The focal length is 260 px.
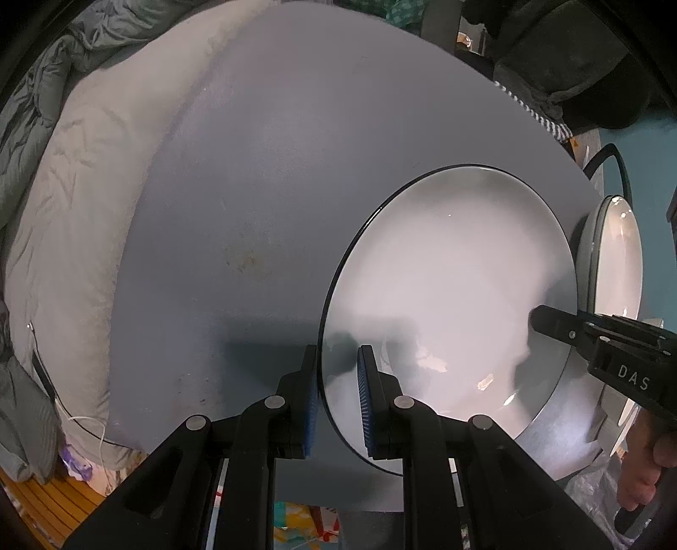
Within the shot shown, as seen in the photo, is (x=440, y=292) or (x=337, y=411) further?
(x=440, y=292)

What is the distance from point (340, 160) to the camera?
5.07 inches

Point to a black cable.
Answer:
(609, 149)

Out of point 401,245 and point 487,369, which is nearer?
point 401,245

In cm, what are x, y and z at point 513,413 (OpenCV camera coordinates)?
(12.0, 8.8, 13.0)

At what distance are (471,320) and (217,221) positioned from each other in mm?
154

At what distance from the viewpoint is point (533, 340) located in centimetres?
13.9

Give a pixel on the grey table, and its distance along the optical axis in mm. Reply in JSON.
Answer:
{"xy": [262, 178], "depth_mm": 124}

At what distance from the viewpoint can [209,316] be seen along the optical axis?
0.421ft

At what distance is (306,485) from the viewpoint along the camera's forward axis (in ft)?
0.491

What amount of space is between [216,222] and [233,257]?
0.021 meters

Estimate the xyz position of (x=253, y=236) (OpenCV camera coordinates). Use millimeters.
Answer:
(-43, -25, 127)

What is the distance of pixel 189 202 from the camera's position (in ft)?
0.393

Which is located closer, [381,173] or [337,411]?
[337,411]

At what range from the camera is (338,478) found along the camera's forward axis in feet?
0.499

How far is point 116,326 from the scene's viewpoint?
119 mm

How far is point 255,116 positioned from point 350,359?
140 mm

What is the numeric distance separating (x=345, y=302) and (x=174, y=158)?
0.126m

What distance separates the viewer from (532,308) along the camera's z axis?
0.457 ft
